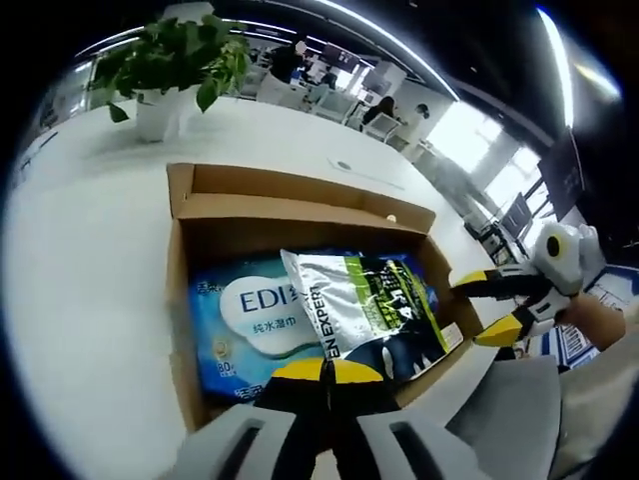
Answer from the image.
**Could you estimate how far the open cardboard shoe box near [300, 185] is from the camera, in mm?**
308 millimeters

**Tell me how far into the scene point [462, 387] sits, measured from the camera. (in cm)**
24.2 centimeters

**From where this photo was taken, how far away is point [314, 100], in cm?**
208.2 centimeters

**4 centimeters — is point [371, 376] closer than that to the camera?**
no

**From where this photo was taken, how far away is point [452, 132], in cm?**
366.8 centimeters

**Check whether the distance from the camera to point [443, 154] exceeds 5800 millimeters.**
no

